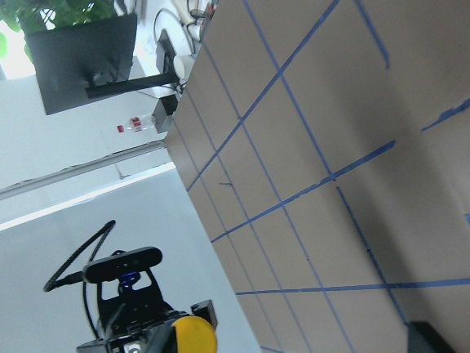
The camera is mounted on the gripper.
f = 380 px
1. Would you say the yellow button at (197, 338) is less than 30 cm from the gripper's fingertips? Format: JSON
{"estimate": true}
